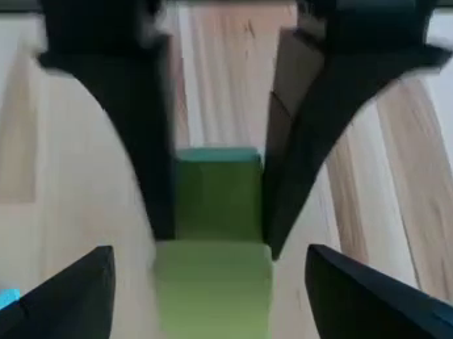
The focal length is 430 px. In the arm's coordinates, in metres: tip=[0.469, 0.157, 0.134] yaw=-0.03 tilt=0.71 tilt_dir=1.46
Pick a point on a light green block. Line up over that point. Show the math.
Light green block: at (212, 273)
Spot straight below the gripper: (217, 262)
Offset right in the image ≈ -0.002 m
Offset up in the image ≈ -0.003 m
Image right, in the arm's axes = (cos(yaw), sin(yaw)) = (cos(-0.03), sin(-0.03)) = (1.000, -0.030)
Image up, in the arm's axes = (-sin(yaw), cos(yaw)) = (0.030, 1.000)
Move = offset right * image right + offset up * image up = -0.002 * (1.000, -0.030) + (-0.003) * (0.030, 1.000) = (-0.002, -0.003) m
New position = tip + move = (0.469, 0.157) + (-0.002, -0.003) = (0.467, 0.154) m
Length of the move = sqrt((-0.002)^2 + (-0.003)^2) = 0.004 m
Lined up before the move (within 0.02 m)? 0.004 < 0.02, so yes
